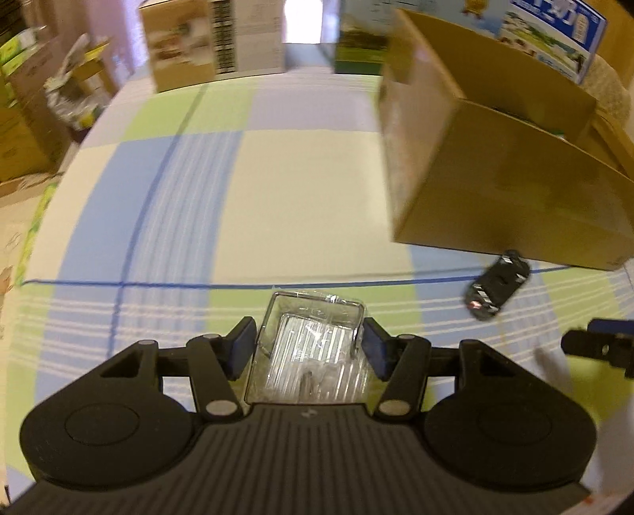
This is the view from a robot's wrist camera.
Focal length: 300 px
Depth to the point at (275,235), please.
21.9 centimetres
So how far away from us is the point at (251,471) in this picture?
4.2 centimetres
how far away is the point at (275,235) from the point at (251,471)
18.6 centimetres
